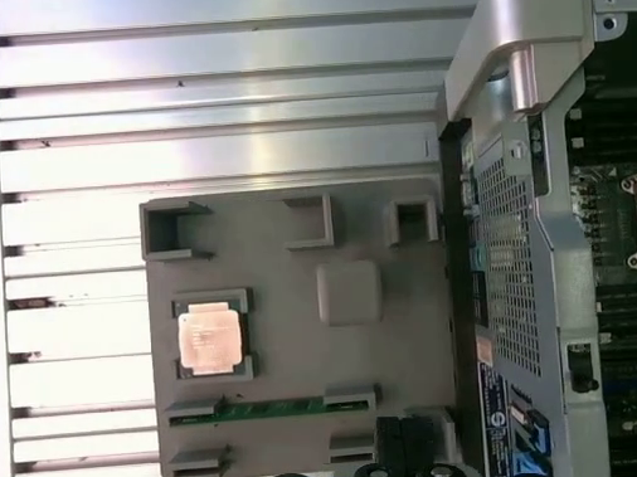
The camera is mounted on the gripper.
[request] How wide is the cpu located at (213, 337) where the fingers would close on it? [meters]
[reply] About 0.043 m across.
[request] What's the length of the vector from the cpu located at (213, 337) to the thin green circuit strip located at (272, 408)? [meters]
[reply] Close to 0.065 m.
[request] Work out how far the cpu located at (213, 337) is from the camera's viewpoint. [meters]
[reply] Its depth is about 0.348 m.
